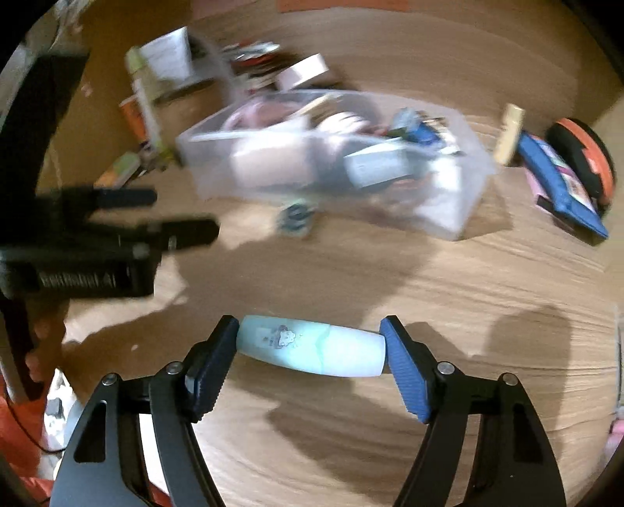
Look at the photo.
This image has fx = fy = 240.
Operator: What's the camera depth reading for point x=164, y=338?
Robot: 5.4 inches.
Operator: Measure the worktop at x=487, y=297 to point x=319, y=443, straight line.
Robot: 5.8 inches.
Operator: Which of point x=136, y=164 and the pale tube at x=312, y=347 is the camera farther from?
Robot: Point x=136, y=164.
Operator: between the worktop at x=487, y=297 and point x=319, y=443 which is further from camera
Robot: The worktop at x=487, y=297.
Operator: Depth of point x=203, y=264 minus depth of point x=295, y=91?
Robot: -3.1 inches.
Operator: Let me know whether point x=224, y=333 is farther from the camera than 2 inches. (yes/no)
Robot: Yes.
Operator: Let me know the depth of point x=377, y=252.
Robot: 6.8 inches.
